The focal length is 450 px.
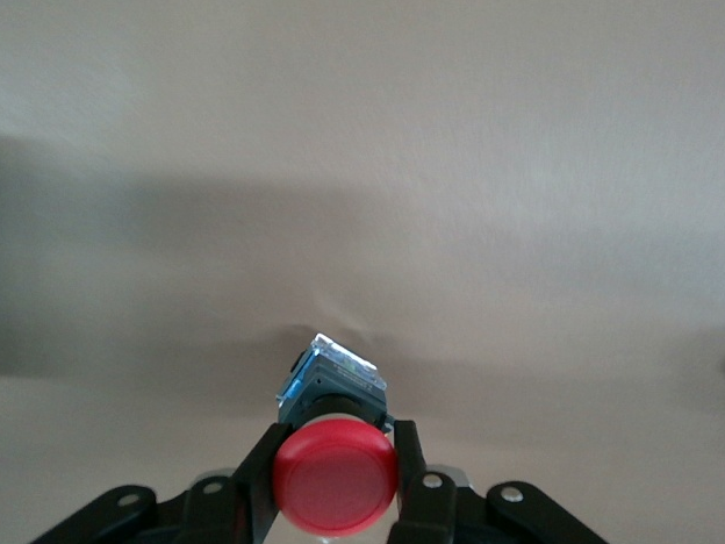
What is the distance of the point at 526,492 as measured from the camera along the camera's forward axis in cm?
10.7

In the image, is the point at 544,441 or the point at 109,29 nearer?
the point at 109,29

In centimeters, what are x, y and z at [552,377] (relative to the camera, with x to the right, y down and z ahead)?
(9.5, 5.3, 22.3)

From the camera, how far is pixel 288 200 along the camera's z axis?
20.4 cm

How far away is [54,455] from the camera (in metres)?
0.222

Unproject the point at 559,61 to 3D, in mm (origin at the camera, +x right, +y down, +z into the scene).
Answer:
(87, -93, 196)

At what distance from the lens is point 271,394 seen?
0.722 feet

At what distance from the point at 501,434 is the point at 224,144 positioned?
0.635ft

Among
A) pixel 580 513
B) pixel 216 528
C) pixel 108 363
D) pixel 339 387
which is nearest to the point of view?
pixel 216 528

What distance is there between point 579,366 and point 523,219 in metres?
0.081

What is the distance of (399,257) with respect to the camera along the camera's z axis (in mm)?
210

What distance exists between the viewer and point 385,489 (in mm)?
131

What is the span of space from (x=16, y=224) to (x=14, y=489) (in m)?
0.133

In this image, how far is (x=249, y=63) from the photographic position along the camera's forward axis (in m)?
0.193

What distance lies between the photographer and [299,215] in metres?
0.205

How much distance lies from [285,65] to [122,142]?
0.078m

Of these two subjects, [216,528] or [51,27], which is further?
[51,27]
